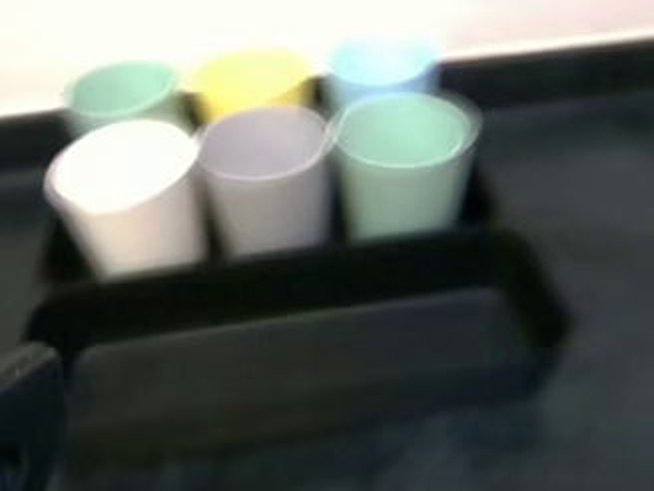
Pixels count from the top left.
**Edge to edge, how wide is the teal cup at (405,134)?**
about 69 millimetres

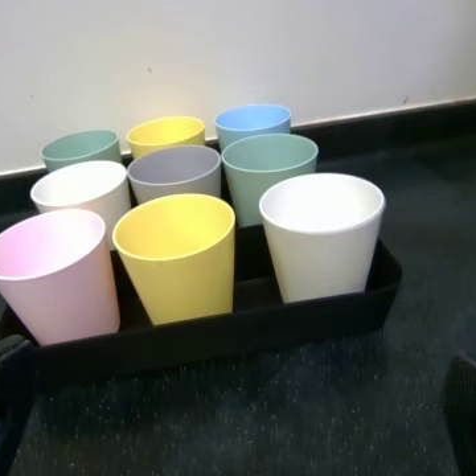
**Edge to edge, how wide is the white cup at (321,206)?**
about 64 millimetres

